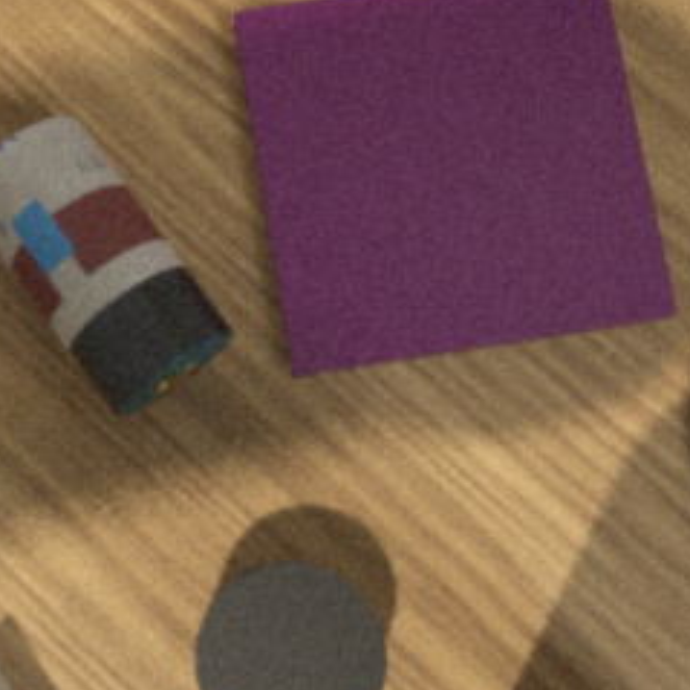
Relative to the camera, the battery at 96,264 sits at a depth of 21.5 cm.
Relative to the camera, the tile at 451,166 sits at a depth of 25.5 cm.
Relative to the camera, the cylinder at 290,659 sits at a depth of 21.1 cm.
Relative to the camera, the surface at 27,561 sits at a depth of 23.2 cm.
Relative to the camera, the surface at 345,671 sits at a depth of 21.2 cm.
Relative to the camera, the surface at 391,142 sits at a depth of 25.5 cm.
